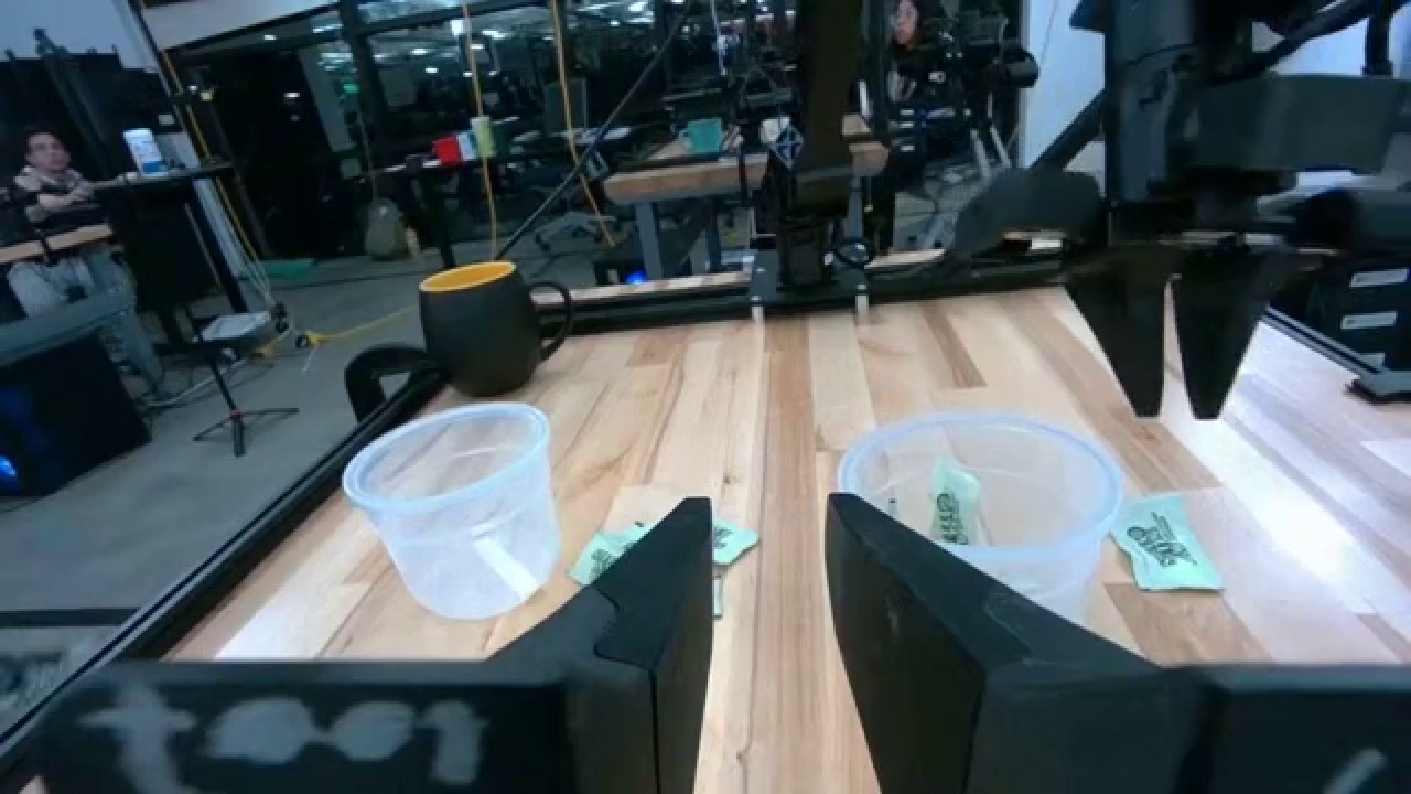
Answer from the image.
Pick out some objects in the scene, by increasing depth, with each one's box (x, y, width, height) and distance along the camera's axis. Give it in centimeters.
clear plastic container: [838, 412, 286, 210], 30.2 cm
clear plastic container: [344, 404, 216, 216], 33.0 cm
green packet: [1111, 494, 113, 97], 35.1 cm
wooden workbench: [174, 289, 1237, 505], 37.4 cm
black mug: [419, 262, 154, 135], 61.5 cm
wooden workbench: [604, 115, 284, 90], 187.8 cm
tripod: [183, 304, 115, 153], 316.4 cm
wooden workbench: [0, 225, 112, 40], 330.3 cm

